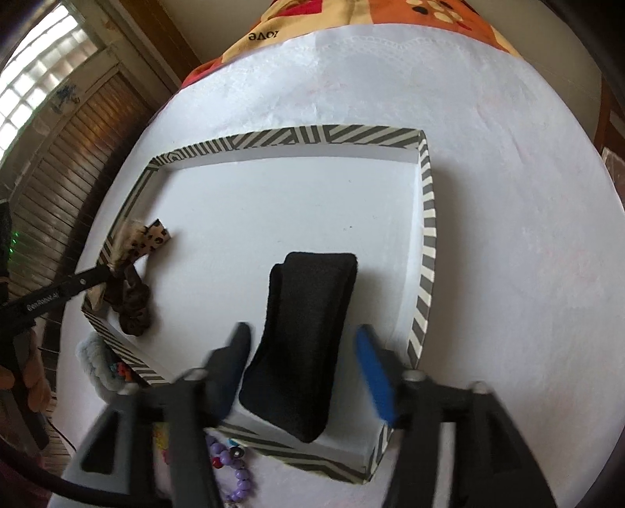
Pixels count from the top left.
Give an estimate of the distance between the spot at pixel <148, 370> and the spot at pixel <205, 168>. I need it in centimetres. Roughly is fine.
~23 centimeters
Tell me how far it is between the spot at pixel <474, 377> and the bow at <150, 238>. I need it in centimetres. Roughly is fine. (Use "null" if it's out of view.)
It's about 30 centimeters.
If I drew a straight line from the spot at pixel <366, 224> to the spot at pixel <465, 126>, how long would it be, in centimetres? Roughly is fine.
Roughly 17 centimeters.
